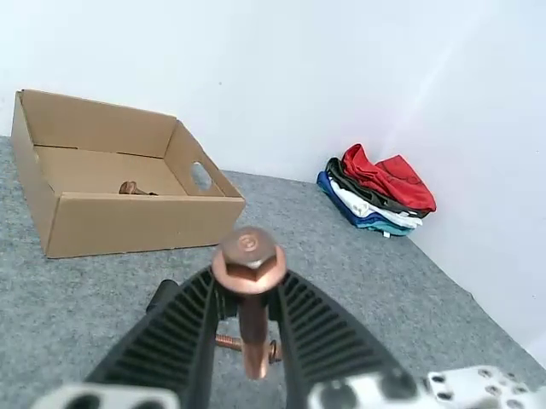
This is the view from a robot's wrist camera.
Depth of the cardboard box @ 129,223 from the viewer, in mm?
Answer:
350 millimetres
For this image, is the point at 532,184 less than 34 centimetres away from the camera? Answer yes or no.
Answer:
no
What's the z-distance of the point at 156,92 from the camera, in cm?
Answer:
50.5 centimetres
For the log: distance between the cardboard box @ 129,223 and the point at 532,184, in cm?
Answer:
59.6 centimetres
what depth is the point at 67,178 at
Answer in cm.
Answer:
42.3 centimetres
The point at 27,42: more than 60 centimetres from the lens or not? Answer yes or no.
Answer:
no
